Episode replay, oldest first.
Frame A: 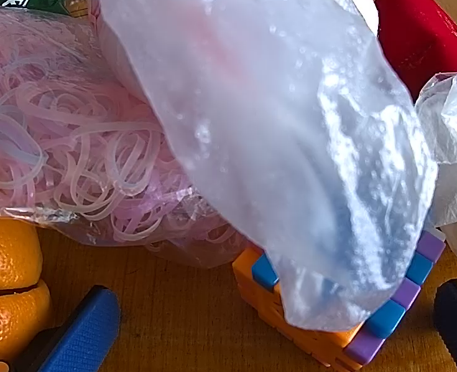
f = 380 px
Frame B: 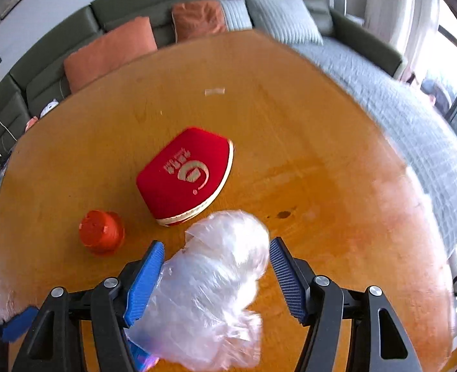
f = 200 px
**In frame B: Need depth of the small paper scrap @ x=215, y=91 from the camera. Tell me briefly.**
About 240 mm from the camera.

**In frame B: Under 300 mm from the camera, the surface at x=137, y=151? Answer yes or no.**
Yes.

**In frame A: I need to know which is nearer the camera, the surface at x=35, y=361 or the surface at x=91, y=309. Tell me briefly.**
The surface at x=35, y=361 sits closer.

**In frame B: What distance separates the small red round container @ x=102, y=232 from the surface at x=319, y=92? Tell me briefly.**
Around 292 mm, point to point.

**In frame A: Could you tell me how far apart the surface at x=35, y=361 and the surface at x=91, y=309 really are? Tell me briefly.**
The distance is about 24 mm.

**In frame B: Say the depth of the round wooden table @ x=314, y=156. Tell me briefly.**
It's 179 mm away.

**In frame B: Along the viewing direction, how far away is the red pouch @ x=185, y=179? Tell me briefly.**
Close to 140 mm.

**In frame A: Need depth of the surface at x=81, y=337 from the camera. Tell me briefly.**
Somewhere near 87 mm.

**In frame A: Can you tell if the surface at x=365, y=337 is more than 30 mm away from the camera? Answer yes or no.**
Yes.

